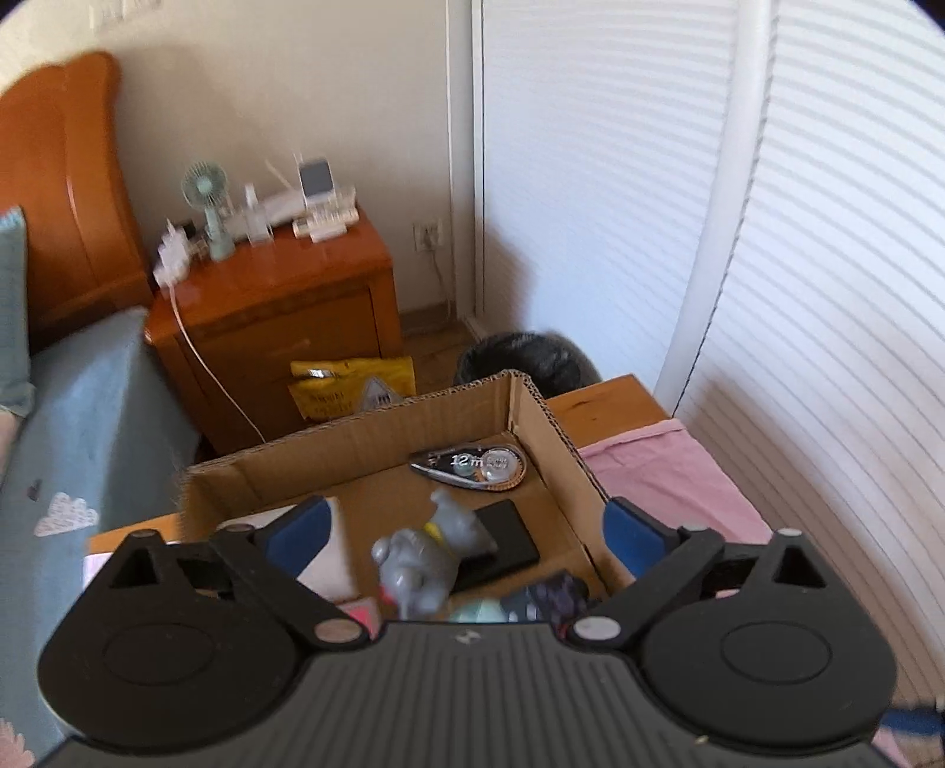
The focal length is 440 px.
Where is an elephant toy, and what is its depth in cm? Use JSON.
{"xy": [426, 560], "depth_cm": 22.4}
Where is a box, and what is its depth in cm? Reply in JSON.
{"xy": [378, 430], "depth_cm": 29.6}
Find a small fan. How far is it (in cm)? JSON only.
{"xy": [207, 200], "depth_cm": 70.2}
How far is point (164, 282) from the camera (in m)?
0.702
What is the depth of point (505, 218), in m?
1.014
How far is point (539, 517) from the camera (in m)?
0.290
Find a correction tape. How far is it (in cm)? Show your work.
Pixel: (472, 466)
Opposite edges: (411, 468), (526, 468)
Span in pixels = 526 - 411 = 115 px
True span ≈ 8.4 cm
Depth = focal length · true span / span in pixels = 440 · 8.4 / 115 = 32.1 cm
